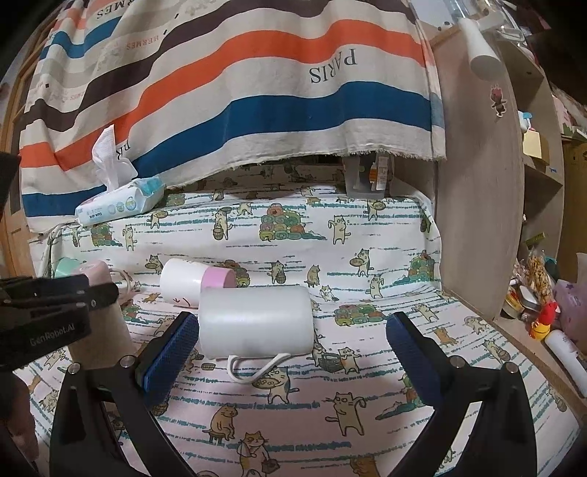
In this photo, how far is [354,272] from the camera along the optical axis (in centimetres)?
41.1

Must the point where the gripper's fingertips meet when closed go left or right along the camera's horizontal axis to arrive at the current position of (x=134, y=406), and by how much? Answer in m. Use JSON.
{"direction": "left", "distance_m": 0.049}

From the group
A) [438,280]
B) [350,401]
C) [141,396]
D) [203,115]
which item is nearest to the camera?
[141,396]

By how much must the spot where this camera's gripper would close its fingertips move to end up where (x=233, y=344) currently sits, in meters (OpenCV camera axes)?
(-0.059, 0.056, 0.068)

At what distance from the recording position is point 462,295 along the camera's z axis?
0.313 meters

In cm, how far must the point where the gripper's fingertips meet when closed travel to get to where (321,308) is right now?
22.5

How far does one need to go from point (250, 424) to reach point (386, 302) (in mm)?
278

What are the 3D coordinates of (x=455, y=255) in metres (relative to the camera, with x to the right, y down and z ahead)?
(0.294, 0.014, 0.336)

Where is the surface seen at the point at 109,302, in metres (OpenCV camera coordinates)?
(-0.152, 0.045, 0.136)

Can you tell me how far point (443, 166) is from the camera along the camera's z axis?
339 millimetres

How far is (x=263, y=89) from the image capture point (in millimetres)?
291

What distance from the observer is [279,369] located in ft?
0.704

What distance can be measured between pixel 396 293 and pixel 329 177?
303mm

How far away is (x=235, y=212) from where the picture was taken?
0.366 meters

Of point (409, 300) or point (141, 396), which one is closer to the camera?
point (141, 396)

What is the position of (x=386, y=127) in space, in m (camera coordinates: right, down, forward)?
(0.139, -0.181, 0.285)

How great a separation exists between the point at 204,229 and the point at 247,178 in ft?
0.647

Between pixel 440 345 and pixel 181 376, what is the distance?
308 millimetres

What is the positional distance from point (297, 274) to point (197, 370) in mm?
252

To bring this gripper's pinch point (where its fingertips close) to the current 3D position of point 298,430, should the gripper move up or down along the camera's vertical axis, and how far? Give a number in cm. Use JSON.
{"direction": "down", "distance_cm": 11.3}

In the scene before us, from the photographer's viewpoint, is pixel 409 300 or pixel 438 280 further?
pixel 438 280

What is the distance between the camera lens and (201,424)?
5.52 inches

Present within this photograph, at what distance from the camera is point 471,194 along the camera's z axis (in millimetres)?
282

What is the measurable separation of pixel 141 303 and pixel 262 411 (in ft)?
0.997

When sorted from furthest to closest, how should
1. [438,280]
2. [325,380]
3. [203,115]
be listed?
[438,280] → [203,115] → [325,380]

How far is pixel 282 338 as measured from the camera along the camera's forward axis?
203 millimetres

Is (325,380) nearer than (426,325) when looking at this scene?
Yes
